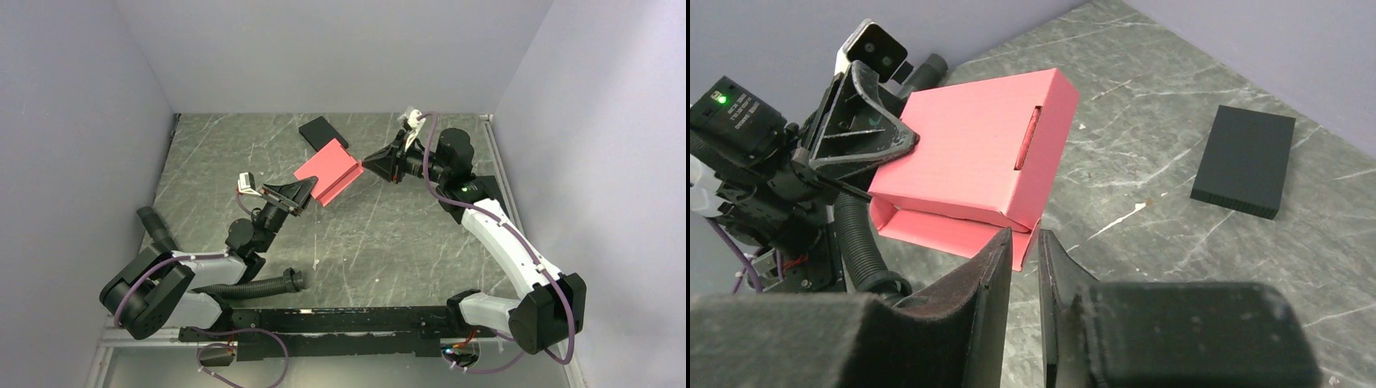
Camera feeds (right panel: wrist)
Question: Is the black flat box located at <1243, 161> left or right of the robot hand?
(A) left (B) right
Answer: B

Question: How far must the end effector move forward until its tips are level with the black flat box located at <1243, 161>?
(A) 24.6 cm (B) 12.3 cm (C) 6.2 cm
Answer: A

